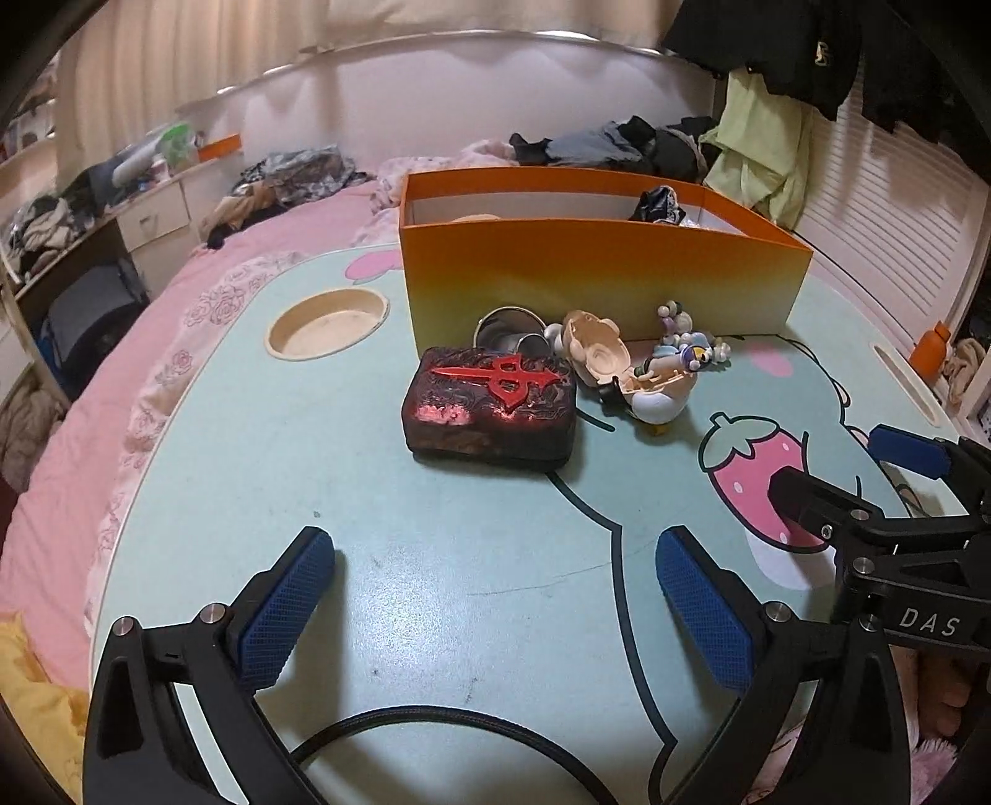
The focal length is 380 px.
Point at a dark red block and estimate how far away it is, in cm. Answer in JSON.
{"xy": [476, 404], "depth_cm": 12.1}
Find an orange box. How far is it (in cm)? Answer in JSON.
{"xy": [562, 247], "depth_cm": 14.3}
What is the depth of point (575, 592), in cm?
10.4
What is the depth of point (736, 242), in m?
0.147
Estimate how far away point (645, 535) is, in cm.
11.6
